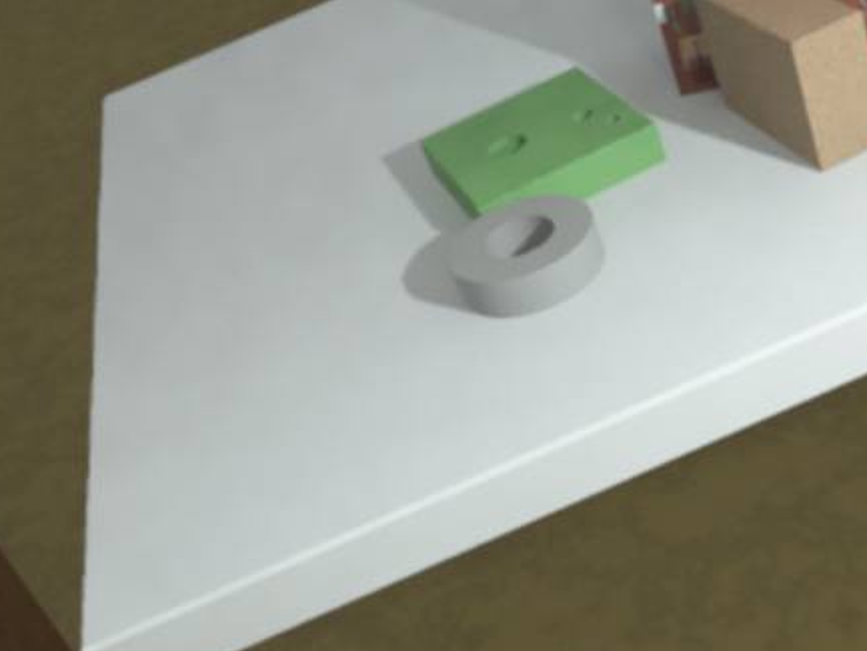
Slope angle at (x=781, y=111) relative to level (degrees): 90
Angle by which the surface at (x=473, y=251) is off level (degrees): 1
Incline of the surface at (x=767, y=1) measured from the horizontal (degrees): 0
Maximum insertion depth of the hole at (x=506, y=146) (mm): 5
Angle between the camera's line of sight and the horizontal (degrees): 31
